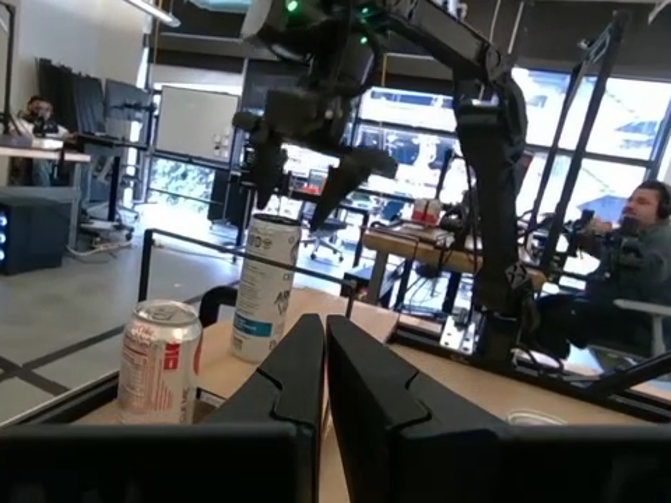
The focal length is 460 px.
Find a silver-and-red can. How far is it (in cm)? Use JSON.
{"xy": [162, 330], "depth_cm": 36.7}
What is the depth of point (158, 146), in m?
4.83
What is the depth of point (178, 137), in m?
4.71
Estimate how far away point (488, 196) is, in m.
0.62
